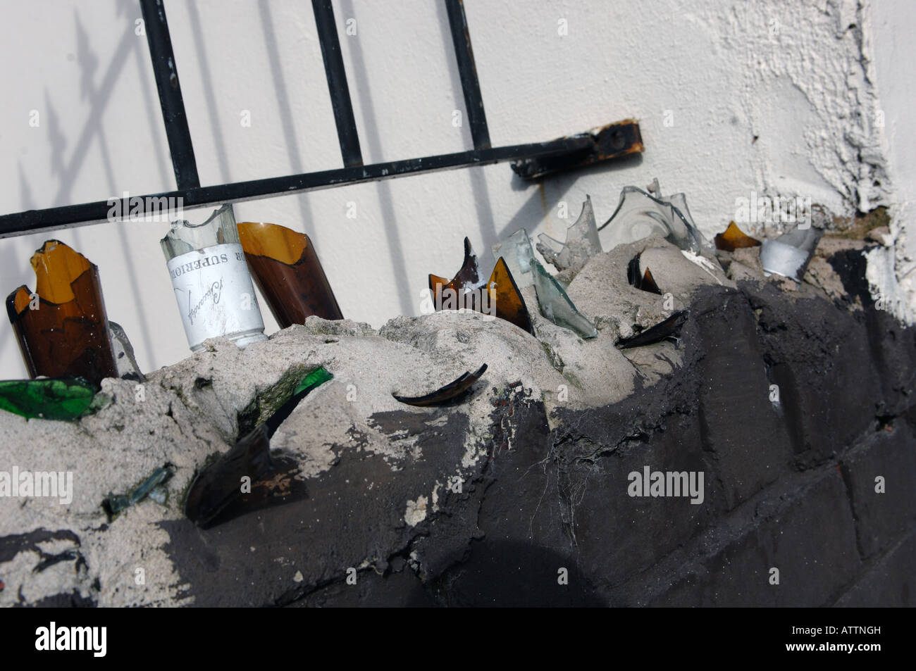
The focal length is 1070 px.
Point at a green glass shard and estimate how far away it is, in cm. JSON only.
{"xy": [542, 284], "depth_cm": 99.7}
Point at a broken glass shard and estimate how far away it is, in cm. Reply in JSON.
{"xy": [250, 465], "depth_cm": 70.4}
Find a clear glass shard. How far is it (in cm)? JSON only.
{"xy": [213, 280], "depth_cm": 87.2}
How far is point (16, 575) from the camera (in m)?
0.652
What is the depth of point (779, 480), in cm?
110.2
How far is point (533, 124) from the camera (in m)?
1.456
